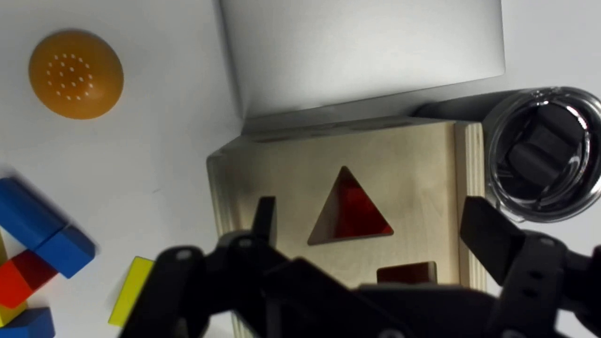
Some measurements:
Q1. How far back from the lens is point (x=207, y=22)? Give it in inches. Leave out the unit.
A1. 11.0

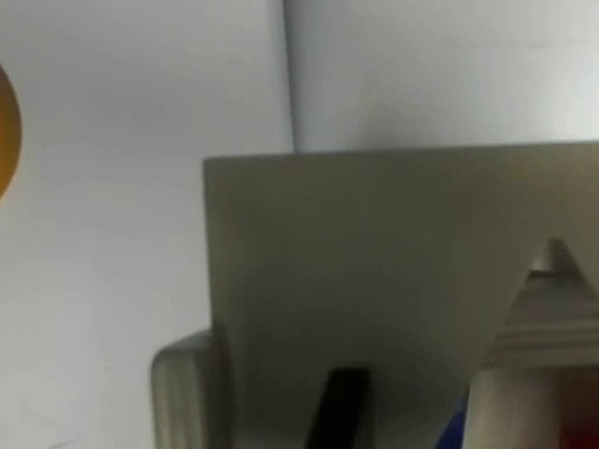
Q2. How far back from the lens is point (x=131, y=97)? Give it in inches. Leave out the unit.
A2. 11.5

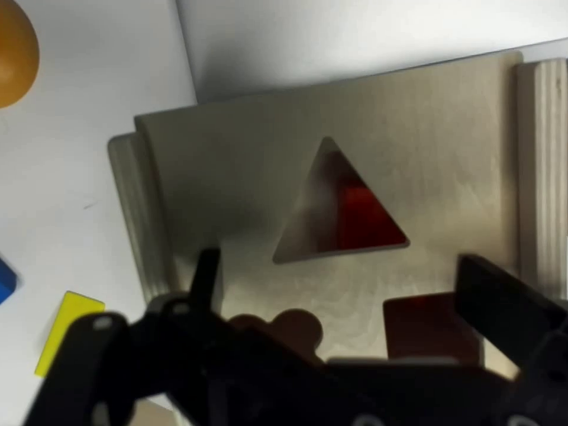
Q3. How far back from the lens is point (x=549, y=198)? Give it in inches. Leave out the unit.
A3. 5.7

